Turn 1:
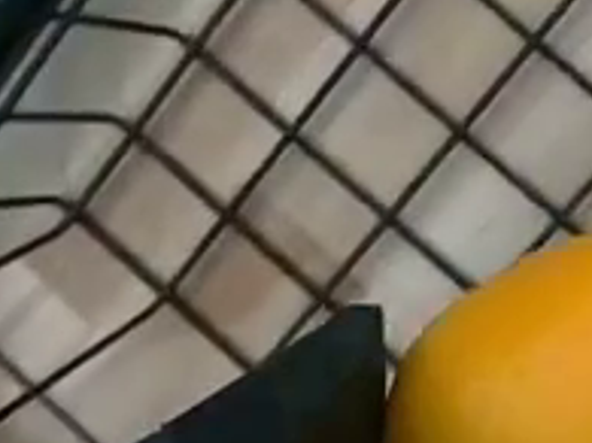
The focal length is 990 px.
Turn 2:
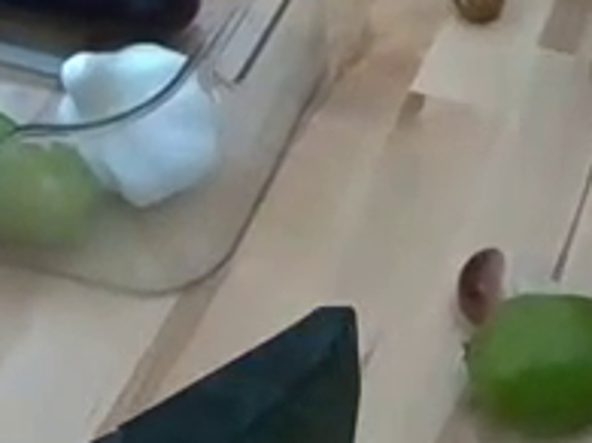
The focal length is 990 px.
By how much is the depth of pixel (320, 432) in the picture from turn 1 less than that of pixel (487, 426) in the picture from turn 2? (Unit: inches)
9.7 inches
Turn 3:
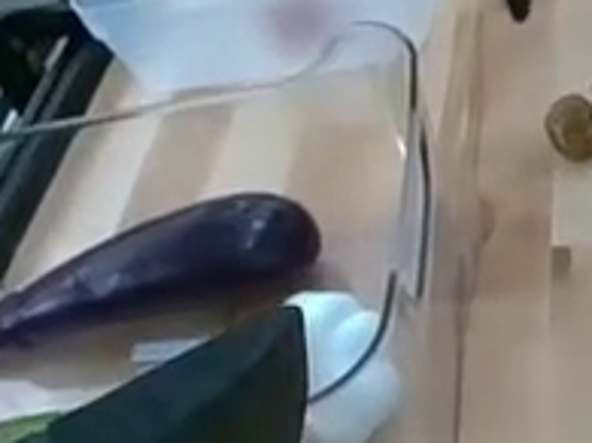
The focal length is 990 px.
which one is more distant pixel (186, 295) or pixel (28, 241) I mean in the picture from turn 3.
pixel (28, 241)
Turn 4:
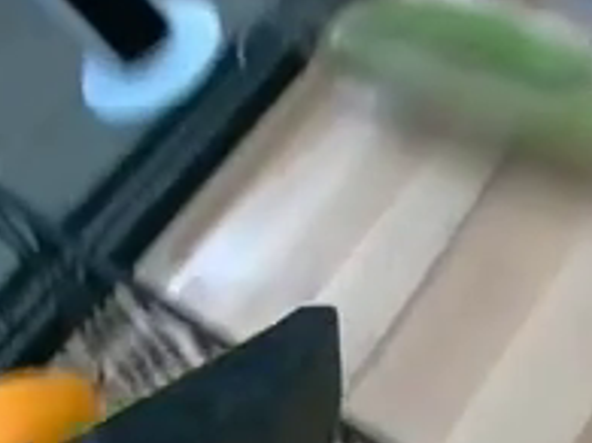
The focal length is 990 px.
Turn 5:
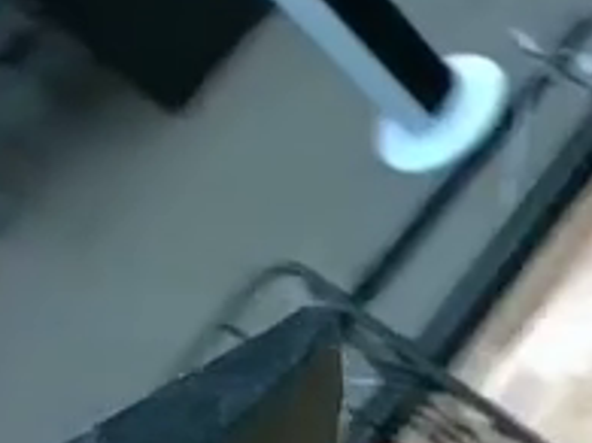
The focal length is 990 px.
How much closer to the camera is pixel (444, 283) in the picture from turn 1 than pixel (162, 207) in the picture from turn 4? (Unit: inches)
10.7 inches
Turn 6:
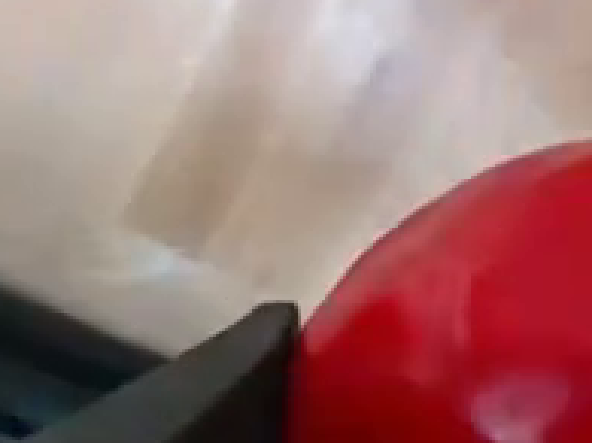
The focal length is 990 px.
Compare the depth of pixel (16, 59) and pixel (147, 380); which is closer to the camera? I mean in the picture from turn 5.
pixel (147, 380)
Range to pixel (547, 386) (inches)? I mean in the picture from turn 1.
about 3.4 inches
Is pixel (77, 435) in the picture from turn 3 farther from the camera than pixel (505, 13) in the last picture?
no
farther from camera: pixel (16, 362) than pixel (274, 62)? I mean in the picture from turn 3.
no
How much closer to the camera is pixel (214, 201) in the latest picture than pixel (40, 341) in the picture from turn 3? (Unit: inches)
10.9 inches
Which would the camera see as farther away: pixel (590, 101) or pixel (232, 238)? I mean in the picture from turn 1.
pixel (232, 238)
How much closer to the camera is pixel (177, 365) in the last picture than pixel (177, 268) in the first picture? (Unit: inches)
5.7 inches
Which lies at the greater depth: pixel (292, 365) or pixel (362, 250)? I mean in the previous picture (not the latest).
pixel (362, 250)
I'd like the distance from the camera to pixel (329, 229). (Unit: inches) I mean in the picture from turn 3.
about 18.2 inches
